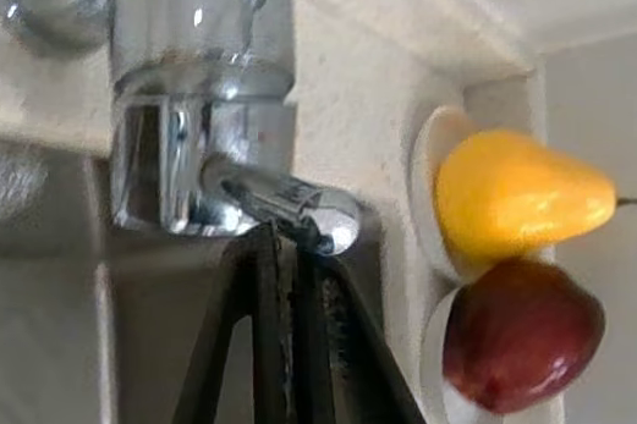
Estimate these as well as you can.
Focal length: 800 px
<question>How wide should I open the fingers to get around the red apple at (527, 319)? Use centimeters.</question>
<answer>7.6 centimeters</answer>
